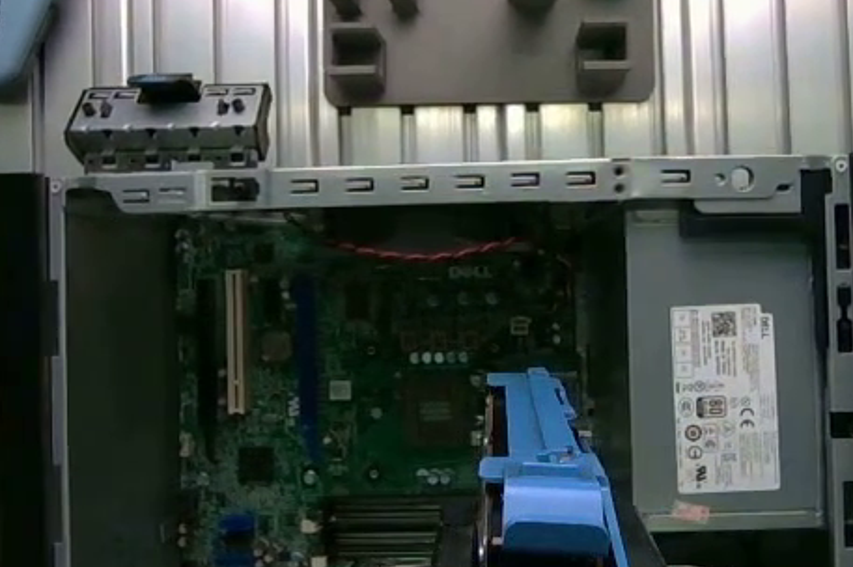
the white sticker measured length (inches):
3.0
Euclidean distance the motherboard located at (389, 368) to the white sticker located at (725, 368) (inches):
8.5
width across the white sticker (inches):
1.7
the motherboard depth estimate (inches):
17.6
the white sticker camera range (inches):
12.0
